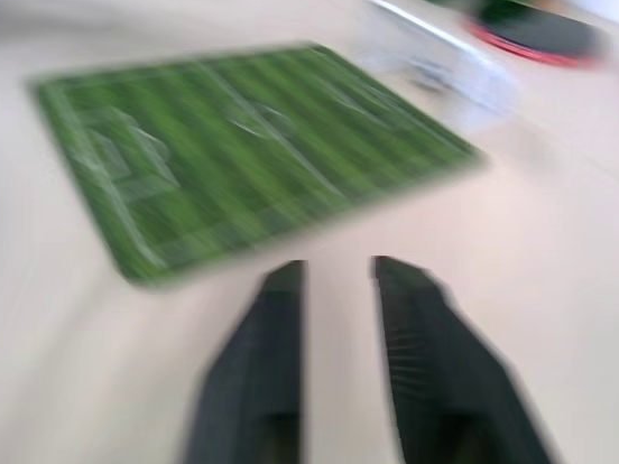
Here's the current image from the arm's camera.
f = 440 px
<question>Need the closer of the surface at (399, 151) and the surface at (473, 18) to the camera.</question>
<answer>the surface at (399, 151)</answer>
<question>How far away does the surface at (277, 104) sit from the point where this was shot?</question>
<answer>about 31.2 cm</answer>
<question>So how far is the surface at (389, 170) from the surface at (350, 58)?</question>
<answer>about 16.0 cm</answer>
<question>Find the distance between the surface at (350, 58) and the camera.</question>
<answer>about 38.1 cm</answer>
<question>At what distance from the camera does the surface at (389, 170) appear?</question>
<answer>about 26.8 cm</answer>
